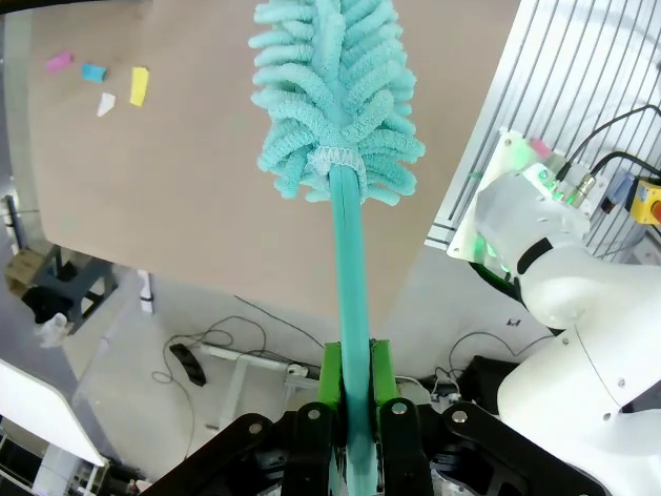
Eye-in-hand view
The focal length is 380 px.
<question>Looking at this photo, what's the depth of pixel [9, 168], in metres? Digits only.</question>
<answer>1.466</answer>
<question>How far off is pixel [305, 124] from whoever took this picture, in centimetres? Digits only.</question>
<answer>12.6</answer>
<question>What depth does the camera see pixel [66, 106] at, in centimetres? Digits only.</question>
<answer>40.2</answer>
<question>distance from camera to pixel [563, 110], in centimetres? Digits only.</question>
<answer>49.7</answer>
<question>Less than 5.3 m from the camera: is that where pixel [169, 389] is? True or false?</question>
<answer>true</answer>
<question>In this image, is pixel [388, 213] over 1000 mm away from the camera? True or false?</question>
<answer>false</answer>
